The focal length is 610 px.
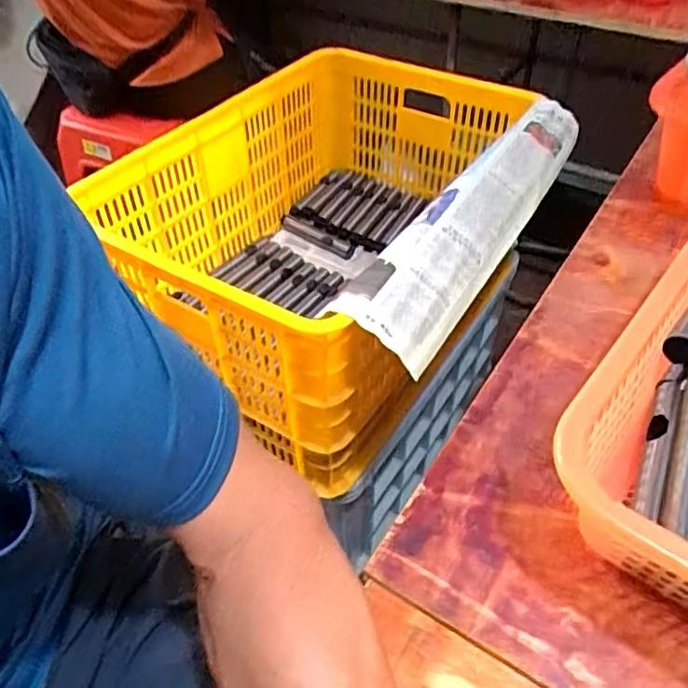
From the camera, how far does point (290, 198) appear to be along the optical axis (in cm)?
108.9

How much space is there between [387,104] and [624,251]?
63.3 centimetres

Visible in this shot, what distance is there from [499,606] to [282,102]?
91.9cm

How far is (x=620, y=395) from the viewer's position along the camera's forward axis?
1.222 ft

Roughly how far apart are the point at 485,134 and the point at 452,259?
45.7cm

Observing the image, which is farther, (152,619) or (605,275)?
(605,275)

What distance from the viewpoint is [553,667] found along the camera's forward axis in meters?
0.336

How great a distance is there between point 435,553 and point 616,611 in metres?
0.107

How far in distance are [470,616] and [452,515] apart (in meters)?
0.064

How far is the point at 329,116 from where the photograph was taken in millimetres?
1148

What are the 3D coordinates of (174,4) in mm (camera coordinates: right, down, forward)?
(-295, -593, 1067)

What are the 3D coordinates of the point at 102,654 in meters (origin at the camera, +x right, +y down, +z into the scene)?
(-0.161, 0.207, 0.408)

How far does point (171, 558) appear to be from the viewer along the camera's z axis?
1.494 ft

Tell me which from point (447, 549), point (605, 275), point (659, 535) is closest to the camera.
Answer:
point (659, 535)

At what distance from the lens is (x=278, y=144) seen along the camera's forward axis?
1.053 meters

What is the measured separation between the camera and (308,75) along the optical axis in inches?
42.35

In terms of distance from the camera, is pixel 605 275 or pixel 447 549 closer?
pixel 447 549

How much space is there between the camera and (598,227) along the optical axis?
0.586 meters

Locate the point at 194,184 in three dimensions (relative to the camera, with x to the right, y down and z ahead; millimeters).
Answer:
(-224, -239, 916)

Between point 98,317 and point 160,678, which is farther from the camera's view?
point 160,678

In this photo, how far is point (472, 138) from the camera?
41.31 inches

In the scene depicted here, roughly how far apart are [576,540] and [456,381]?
72.3 cm

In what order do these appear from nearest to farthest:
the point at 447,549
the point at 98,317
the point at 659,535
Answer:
the point at 98,317 → the point at 659,535 → the point at 447,549
